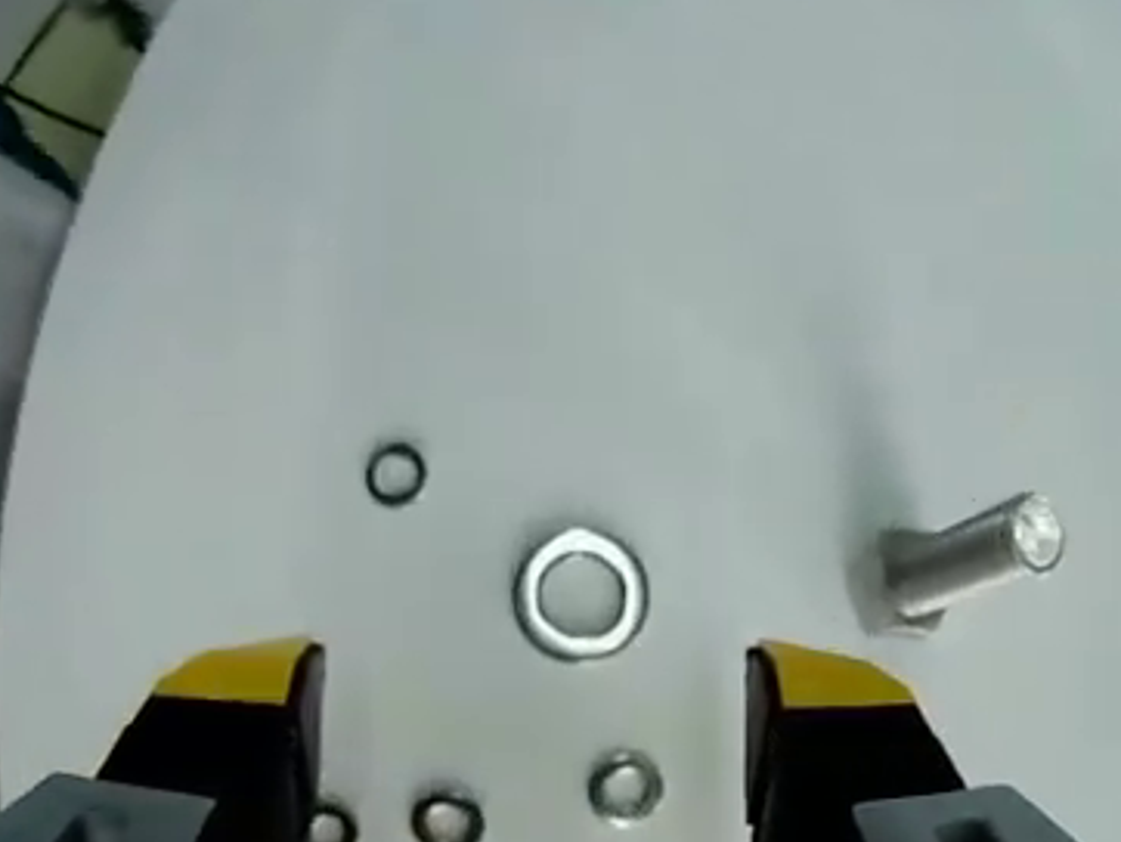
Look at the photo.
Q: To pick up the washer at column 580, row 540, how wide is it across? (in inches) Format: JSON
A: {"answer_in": 1.3}
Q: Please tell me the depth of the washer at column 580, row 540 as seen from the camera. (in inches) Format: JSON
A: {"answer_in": 6.6}
